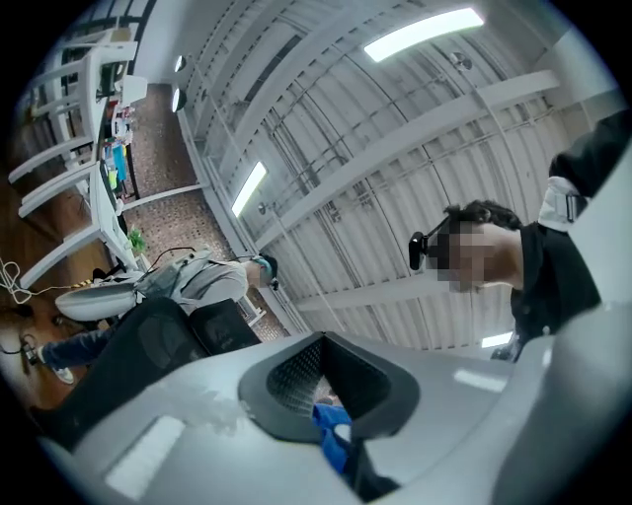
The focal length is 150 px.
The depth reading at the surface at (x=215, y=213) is 2.66 meters.
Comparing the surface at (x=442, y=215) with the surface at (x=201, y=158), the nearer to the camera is the surface at (x=442, y=215).
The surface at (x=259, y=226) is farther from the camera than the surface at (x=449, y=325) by 1.19 meters.
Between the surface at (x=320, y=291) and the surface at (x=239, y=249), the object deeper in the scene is the surface at (x=239, y=249).
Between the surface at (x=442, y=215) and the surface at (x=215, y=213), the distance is 3.73 meters.
